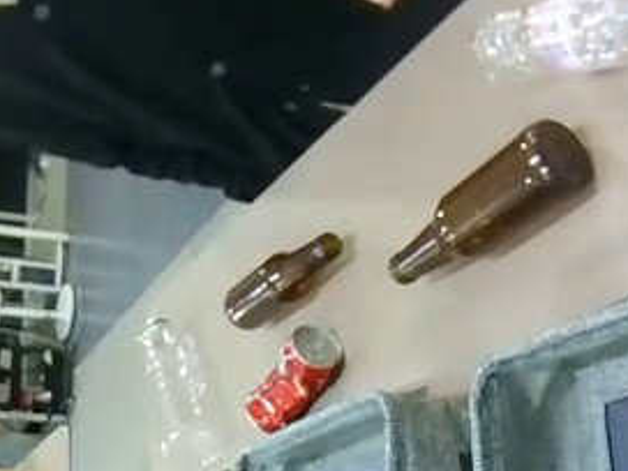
Which is nearest the camera out of the red can and the brown bottle at (543,169)?
brown bottle
I need the width of the brown bottle at (543,169). In inches, please. Digits only.
1.9
What is the true 3D distance from the brown bottle at (543,169) to the red can at (312,356) in inches? Digits only.
13.2
